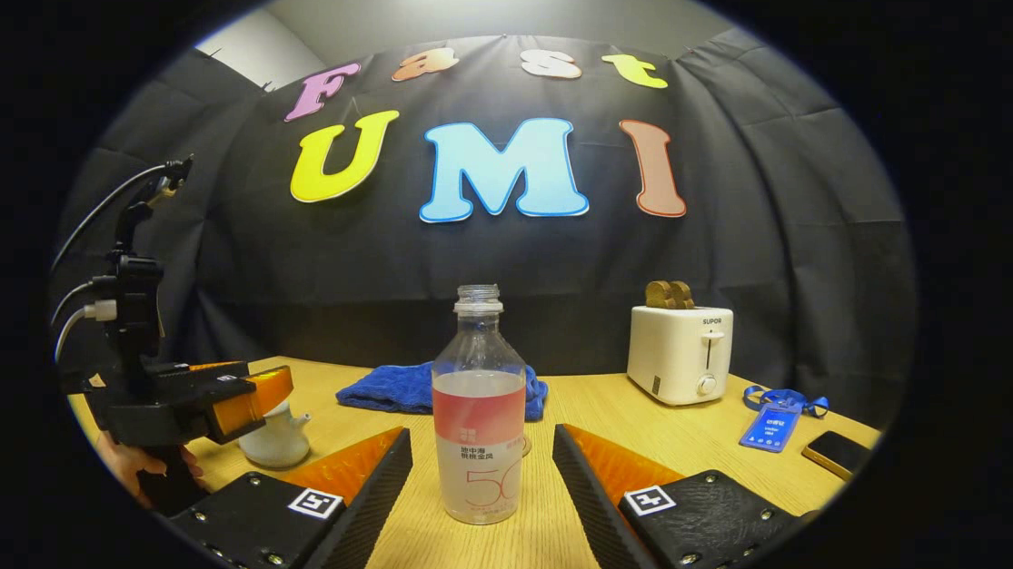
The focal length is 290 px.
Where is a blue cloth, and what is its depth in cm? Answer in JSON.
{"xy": [392, 388], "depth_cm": 41.4}
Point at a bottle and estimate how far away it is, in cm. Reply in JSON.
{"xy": [476, 368], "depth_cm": 15.4}
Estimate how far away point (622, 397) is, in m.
0.432
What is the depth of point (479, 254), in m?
0.554
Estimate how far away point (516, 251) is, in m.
0.546
